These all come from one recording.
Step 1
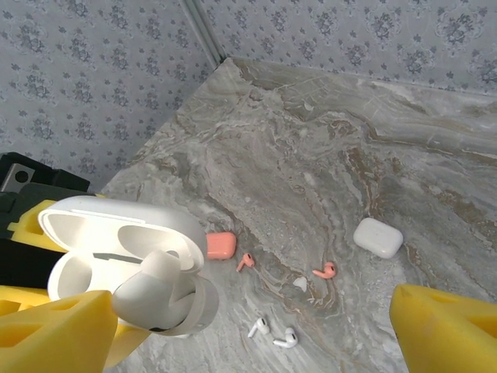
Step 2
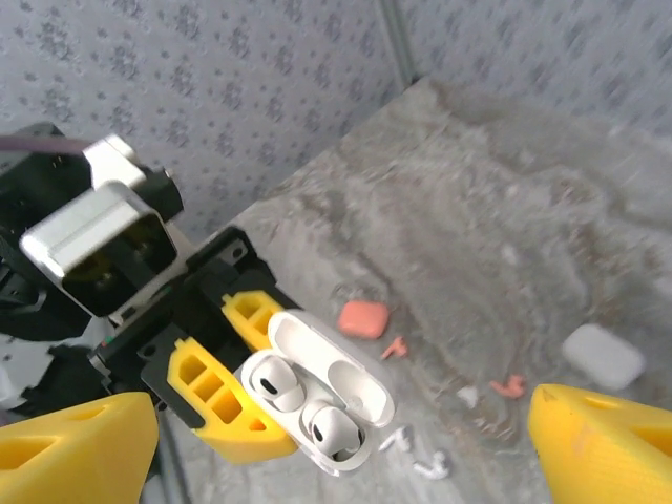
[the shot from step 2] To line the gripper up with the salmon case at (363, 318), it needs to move 28 mm right.
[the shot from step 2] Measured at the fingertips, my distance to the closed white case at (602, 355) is 358 mm.
